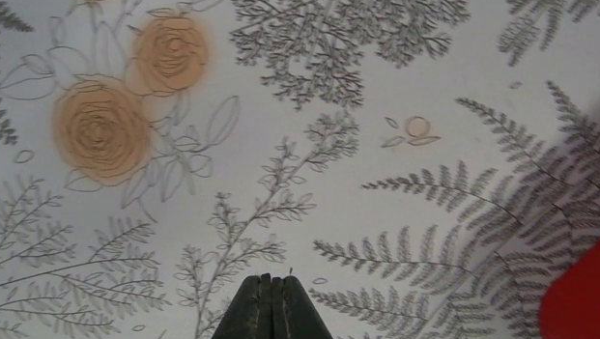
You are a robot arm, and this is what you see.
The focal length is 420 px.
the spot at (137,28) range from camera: 14.3 centimetres
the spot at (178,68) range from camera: 14.6 centimetres
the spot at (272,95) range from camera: 14.6 centimetres
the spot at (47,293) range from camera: 17.2 centimetres
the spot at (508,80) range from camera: 14.1 centimetres
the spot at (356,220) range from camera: 15.6 centimetres
